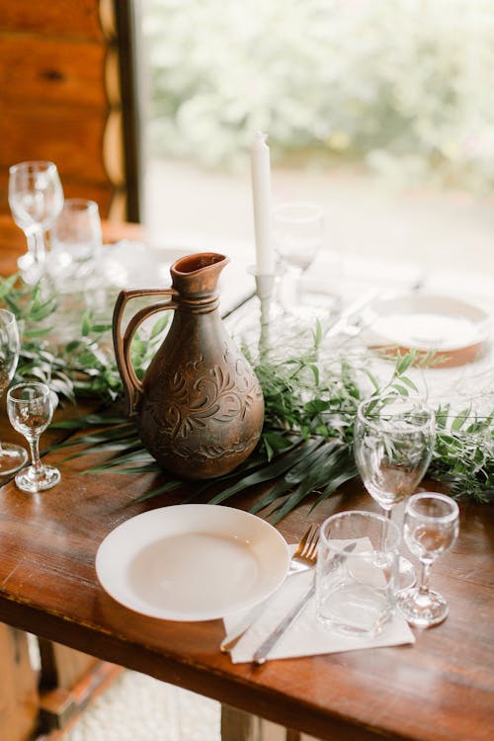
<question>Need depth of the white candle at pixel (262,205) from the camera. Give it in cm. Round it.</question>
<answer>That's 162 centimetres.</answer>
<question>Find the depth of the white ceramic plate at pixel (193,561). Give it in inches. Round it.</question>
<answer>Close to 55 inches.</answer>
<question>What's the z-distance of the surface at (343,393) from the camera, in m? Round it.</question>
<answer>Looks like 1.62 metres.</answer>
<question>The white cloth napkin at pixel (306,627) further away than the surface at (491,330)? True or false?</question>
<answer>false</answer>
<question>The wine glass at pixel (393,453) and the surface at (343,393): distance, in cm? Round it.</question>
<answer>Around 28 centimetres, point to point.</answer>
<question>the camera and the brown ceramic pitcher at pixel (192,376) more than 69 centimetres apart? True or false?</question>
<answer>true</answer>
